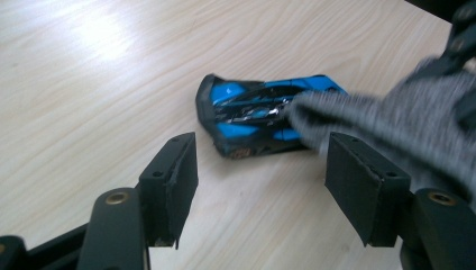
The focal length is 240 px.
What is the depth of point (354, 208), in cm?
8.4
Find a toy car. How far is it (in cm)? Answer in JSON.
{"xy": [255, 115], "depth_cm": 19.5}
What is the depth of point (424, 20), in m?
0.364
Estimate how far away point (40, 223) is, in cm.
16.2
